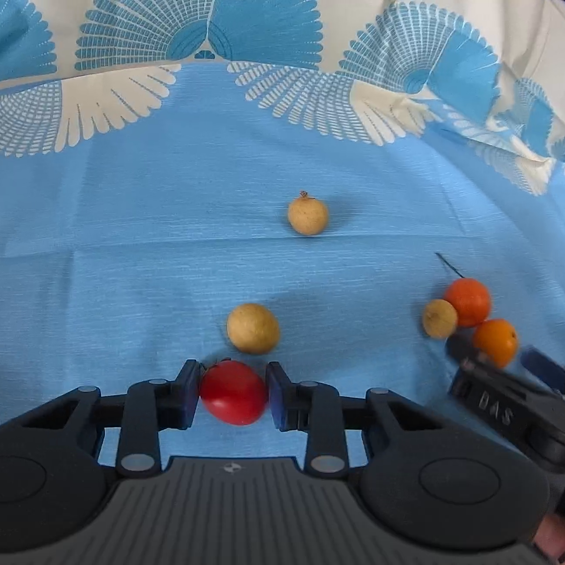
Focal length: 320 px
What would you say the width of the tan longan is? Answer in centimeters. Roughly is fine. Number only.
3
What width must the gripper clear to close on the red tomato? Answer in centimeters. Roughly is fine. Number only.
3
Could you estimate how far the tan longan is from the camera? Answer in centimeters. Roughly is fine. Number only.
16
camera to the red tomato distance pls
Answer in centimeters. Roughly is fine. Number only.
13
